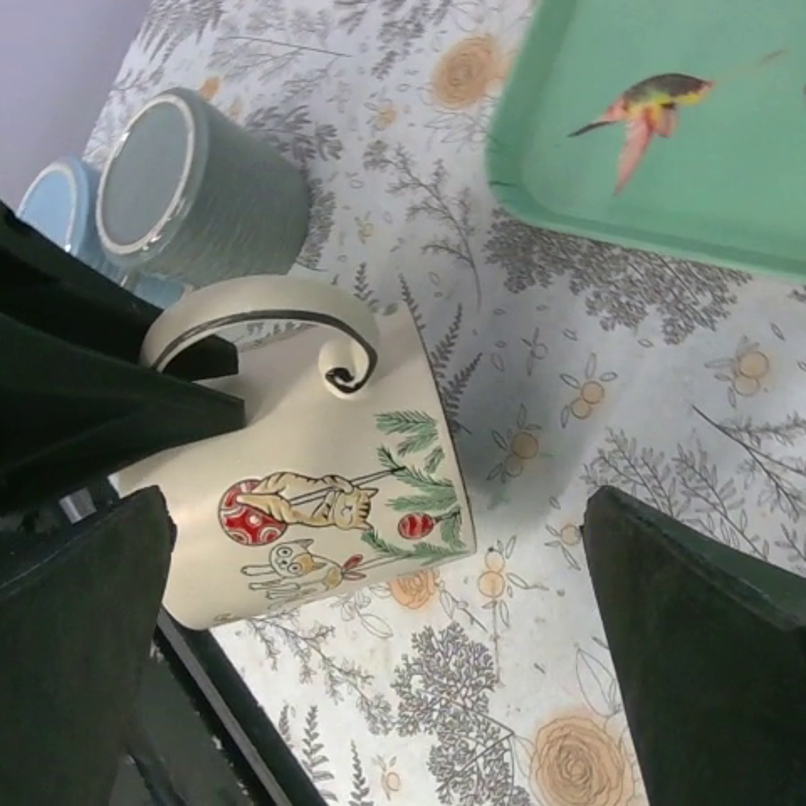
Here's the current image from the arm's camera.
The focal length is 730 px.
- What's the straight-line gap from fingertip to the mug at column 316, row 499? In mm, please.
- Approx. 87 mm
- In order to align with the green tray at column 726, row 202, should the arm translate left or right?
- Right
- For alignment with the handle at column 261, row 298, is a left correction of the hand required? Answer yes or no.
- Yes
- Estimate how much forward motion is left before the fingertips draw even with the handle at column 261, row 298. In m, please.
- Approx. 0.068 m
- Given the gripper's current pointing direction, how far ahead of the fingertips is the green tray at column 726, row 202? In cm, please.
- Approx. 15.4 cm
